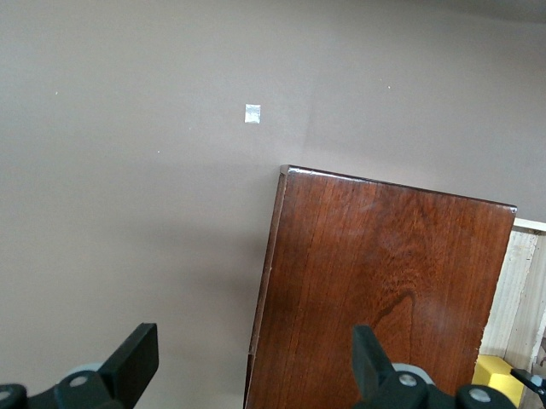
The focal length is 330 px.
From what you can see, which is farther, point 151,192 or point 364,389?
point 151,192

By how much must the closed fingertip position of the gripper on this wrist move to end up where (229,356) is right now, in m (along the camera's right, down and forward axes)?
(-0.073, 0.204, 0.426)

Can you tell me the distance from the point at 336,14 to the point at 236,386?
66.2cm

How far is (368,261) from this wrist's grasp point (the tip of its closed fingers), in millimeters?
224

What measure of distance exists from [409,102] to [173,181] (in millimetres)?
414

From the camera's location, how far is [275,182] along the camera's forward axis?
21.88 inches

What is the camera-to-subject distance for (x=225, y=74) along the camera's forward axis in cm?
53.1

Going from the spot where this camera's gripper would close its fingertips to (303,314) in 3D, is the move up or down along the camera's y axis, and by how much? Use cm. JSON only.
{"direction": "down", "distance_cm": 5.5}

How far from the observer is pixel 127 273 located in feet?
1.854

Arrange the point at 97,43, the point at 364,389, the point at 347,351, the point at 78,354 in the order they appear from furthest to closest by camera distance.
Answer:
1. the point at 78,354
2. the point at 97,43
3. the point at 347,351
4. the point at 364,389

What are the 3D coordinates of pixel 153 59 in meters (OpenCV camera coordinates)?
(-0.196, -0.238, 0.524)

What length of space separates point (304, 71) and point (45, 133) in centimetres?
43.3

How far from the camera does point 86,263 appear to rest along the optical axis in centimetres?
56.1

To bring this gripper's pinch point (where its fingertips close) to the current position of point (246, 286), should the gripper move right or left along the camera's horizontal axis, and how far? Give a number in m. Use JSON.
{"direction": "left", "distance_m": 0.041}

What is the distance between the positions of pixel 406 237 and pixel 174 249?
0.377 meters

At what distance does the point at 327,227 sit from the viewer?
352 mm

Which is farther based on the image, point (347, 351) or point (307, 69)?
point (307, 69)

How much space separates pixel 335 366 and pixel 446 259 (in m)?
0.173

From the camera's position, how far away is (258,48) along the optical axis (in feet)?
1.733

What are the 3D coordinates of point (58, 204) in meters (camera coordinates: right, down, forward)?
(-0.362, -0.005, 0.547)

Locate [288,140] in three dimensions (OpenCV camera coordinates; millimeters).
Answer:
(22, -113, 548)

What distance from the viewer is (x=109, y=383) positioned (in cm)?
11.3

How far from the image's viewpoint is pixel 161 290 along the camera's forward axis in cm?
57.1

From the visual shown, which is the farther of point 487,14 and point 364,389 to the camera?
point 487,14

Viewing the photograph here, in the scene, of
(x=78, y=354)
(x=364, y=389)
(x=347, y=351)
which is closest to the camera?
(x=364, y=389)

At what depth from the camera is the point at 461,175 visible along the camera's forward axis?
0.567 m

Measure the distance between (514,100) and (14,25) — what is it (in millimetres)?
817
